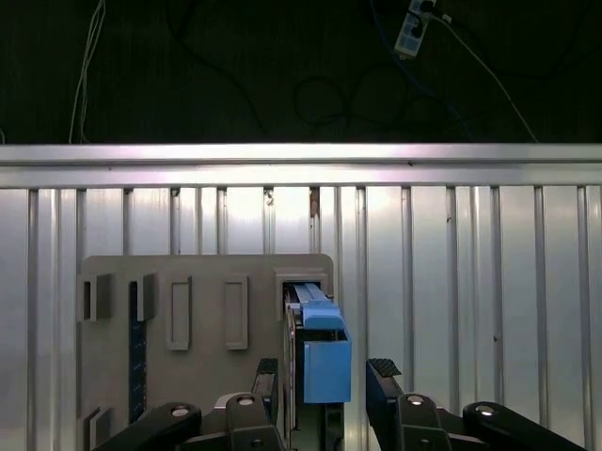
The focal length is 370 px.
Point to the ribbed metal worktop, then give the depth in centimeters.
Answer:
(470,282), 32.6 centimeters

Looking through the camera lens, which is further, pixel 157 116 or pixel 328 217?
pixel 157 116

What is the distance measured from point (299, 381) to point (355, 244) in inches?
6.97

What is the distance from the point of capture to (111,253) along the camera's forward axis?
0.314 metres

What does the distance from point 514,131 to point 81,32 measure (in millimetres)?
1396

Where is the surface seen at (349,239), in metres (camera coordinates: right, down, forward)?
(0.043, 0.007, 0.323)

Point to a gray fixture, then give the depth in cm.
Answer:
[203, 375], 30.5 cm

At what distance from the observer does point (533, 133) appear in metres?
1.182

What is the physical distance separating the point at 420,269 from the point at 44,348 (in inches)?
12.84

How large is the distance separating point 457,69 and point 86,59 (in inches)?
45.86

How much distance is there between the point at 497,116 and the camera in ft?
3.865

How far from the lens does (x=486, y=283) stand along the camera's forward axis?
325 millimetres

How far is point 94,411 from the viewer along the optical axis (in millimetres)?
298

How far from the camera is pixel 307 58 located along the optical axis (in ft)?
3.805

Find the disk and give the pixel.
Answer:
(318,352)

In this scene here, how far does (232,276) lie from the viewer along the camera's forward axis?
0.301 meters

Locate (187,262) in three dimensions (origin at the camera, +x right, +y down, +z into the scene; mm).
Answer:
(-92, 26, 308)

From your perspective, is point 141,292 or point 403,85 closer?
point 141,292

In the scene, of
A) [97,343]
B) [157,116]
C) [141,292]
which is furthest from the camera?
[157,116]

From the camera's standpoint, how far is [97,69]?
1.141 m
